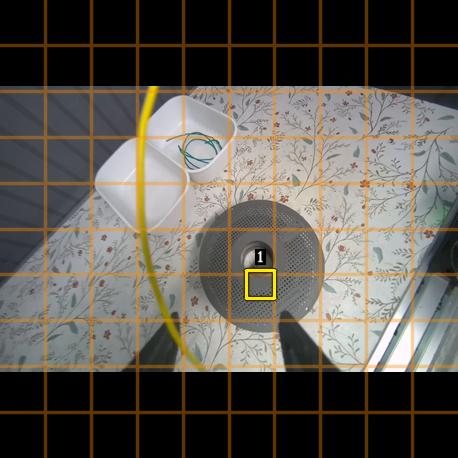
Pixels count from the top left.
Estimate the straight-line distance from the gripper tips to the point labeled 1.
about 16.5 centimetres
